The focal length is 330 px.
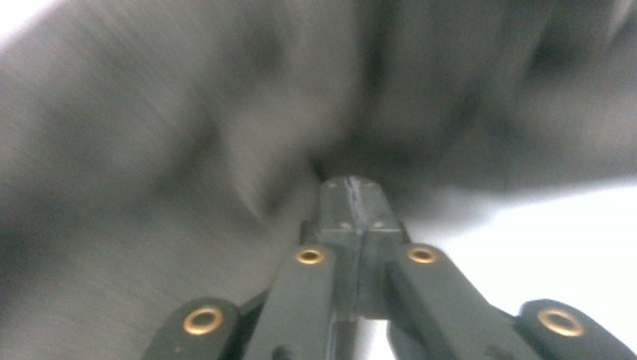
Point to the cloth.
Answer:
(150, 150)

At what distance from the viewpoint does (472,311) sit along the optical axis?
0.190ft

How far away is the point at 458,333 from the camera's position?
5.4 centimetres

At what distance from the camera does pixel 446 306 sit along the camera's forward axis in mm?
59
